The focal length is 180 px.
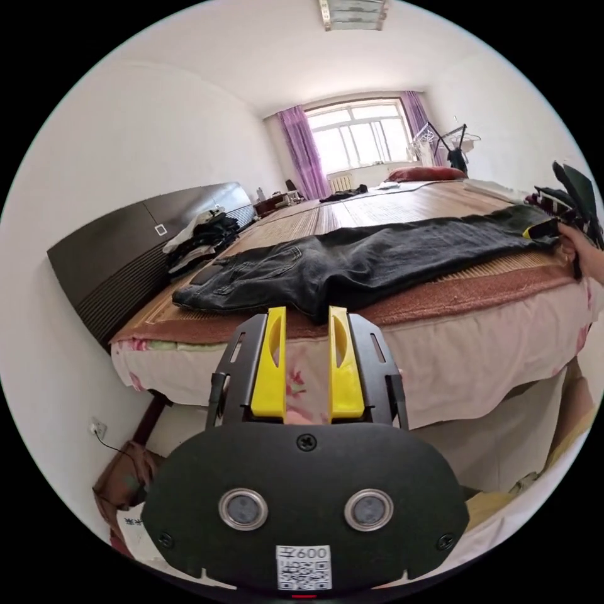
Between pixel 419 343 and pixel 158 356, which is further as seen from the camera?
pixel 158 356

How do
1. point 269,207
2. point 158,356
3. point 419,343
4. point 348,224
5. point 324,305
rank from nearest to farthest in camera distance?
point 419,343 < point 324,305 < point 158,356 < point 348,224 < point 269,207

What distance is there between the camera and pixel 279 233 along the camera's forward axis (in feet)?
3.58

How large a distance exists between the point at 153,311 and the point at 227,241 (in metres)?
0.85

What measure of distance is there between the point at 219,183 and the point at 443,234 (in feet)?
10.30

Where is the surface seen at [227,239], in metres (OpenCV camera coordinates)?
(-0.638, -0.562, 1.334)

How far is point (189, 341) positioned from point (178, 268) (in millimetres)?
1204

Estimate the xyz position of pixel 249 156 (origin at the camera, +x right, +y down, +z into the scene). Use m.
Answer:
(-1.266, -3.452, 3.110)

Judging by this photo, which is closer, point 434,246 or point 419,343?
point 419,343

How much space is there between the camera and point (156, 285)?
1221 mm

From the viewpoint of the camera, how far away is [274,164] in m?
4.27

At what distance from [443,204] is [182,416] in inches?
93.36

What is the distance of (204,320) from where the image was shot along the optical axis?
1.544 ft

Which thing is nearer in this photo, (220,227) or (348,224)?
(348,224)

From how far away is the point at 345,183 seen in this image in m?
4.79

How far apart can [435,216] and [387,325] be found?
69.5 centimetres

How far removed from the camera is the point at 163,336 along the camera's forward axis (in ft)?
1.52

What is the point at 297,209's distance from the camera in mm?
1996

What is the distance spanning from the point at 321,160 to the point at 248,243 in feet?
17.74

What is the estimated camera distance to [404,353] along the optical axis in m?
0.25

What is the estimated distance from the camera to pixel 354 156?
4.22m

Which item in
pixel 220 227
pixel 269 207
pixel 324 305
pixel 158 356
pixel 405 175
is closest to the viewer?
pixel 324 305

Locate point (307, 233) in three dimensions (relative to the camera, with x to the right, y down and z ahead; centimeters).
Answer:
(1.5, -38.9, 89.7)
